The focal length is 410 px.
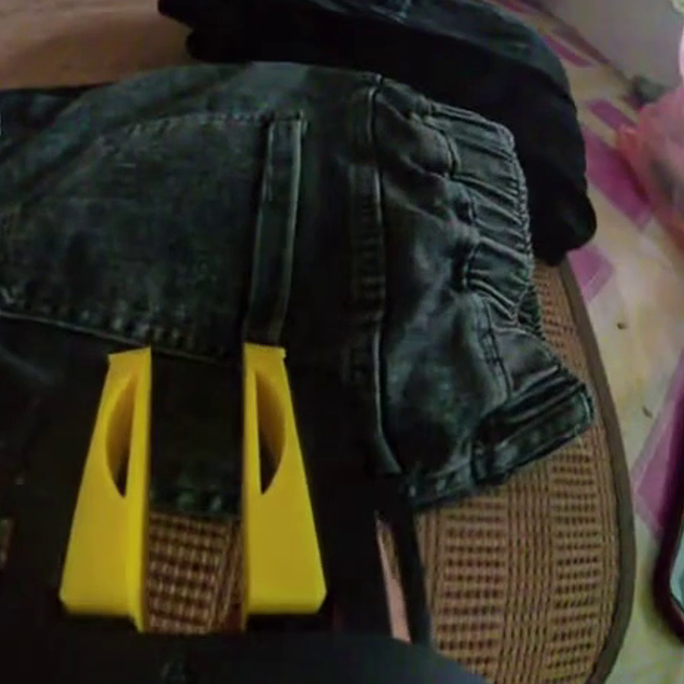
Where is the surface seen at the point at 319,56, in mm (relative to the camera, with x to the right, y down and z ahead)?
(-2, -256, 336)

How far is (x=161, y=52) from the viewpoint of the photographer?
0.41m

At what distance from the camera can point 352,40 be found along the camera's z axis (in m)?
0.33

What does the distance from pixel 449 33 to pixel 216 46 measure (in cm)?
22.6

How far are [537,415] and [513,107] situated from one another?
274 mm

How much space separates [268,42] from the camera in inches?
13.19

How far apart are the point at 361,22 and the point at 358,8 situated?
3.1cm

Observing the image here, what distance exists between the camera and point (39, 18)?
17.92 inches

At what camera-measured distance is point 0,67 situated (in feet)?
1.16

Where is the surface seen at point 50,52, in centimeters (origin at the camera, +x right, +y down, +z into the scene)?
(-35.3, -40.7, 38.7)

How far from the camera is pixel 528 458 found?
22.2cm

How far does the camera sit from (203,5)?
0.32m

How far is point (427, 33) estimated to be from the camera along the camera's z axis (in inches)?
12.95

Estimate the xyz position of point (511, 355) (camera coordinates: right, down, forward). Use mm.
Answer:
(96, 7, 235)

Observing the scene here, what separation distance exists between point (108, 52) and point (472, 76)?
1.414 ft

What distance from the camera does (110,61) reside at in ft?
1.27

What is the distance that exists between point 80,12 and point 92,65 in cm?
27.3
